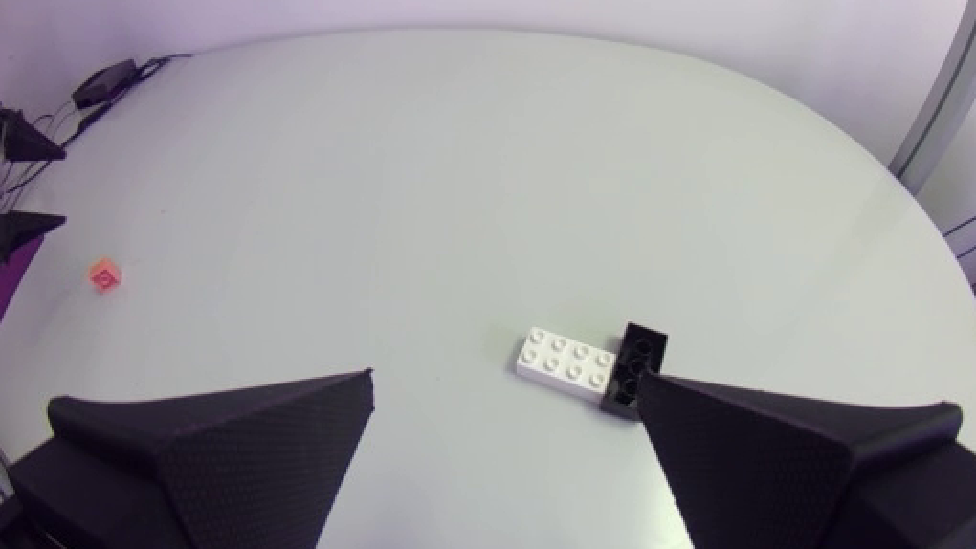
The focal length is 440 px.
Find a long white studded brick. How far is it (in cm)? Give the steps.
Location: (569, 366)
Opposite edges: (522, 349), (607, 379)
Size in the image = √((607 - 522)² + (379 - 349)²) = 90 px
Actual size ≈ 6.0 cm
Distance = focal length × actual size / size in the image = 440 × 6.0 / 90 = 29.3 cm
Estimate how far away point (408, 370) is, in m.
0.302
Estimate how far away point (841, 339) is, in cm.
31.1
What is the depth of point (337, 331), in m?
0.319
